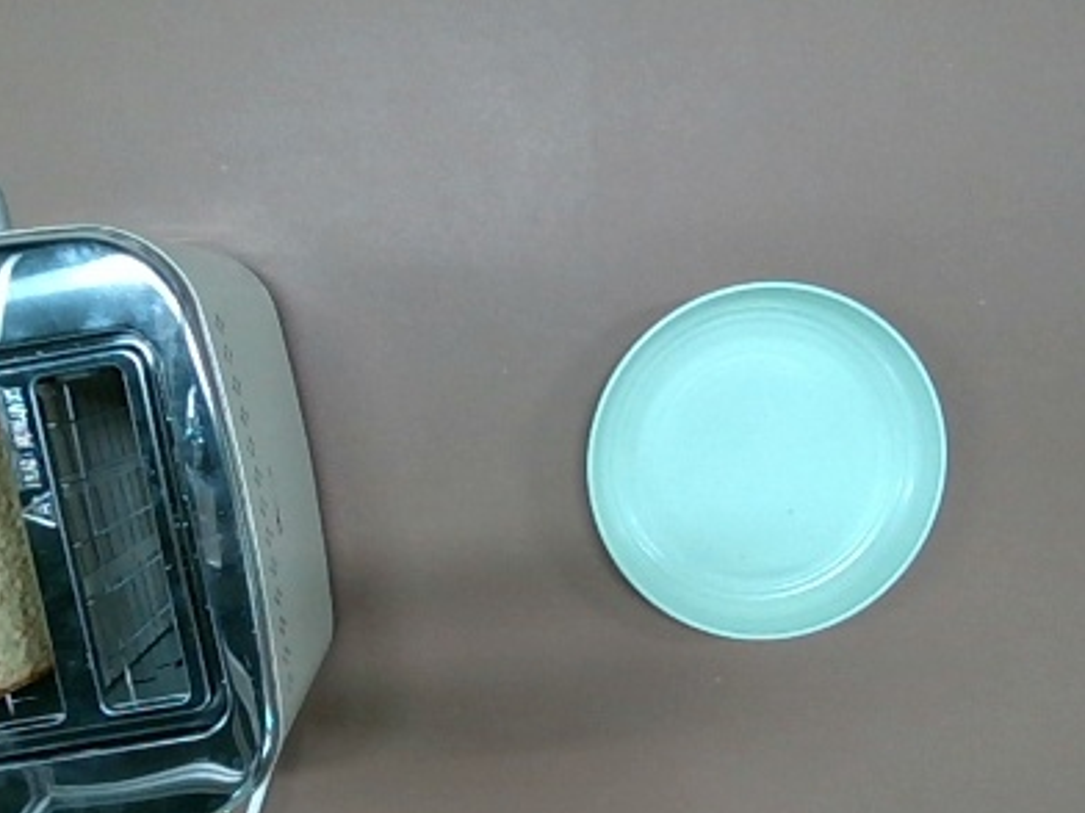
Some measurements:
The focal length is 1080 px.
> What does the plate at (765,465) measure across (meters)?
0.198 m
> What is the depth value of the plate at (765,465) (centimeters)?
60.6 cm
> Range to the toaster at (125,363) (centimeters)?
41.4 cm
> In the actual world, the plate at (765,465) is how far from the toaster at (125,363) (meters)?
0.353 m
